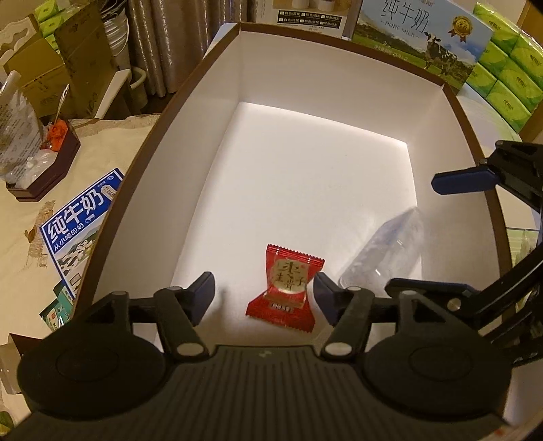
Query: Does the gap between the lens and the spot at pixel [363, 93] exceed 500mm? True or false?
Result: False
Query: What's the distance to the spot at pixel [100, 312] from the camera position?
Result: About 75mm
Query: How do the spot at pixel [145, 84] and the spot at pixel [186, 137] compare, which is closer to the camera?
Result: The spot at pixel [186, 137]
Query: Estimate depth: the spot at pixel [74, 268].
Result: About 340mm
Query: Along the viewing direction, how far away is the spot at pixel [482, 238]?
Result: About 139mm
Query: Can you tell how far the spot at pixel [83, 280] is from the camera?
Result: About 93mm
